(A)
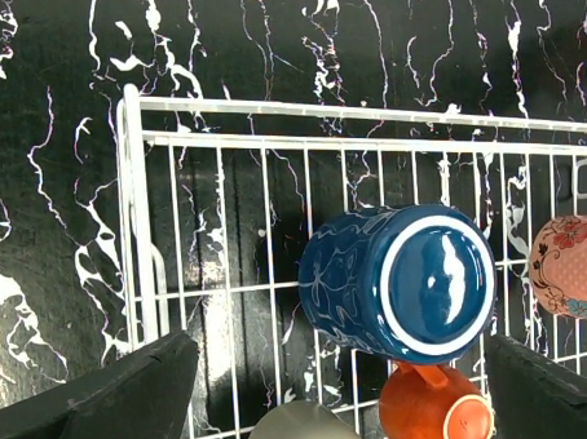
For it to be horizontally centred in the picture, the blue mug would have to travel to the left.
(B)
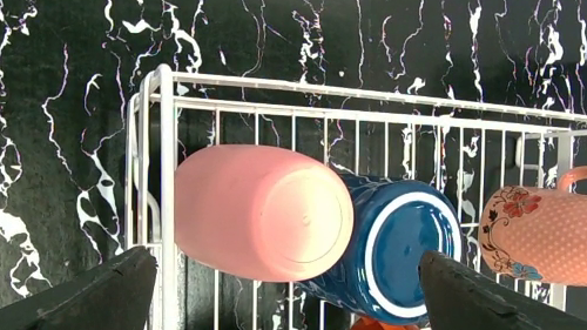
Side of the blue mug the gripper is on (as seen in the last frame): left
